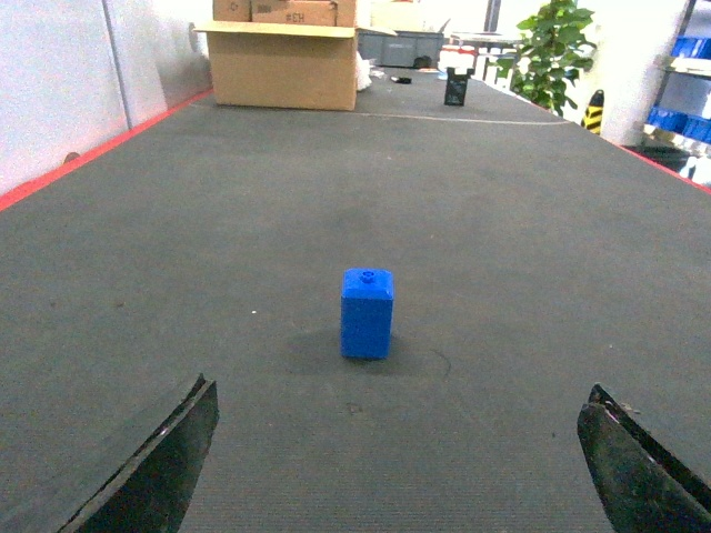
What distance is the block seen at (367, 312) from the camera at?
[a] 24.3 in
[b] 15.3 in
b
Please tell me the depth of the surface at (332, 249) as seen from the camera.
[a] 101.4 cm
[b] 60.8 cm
b
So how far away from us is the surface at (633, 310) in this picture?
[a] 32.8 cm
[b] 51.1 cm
b
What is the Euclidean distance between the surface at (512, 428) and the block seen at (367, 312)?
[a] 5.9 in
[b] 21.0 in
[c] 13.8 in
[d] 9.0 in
a
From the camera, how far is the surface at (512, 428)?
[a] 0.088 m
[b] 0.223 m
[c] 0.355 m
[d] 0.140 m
c
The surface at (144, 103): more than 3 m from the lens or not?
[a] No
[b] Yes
a
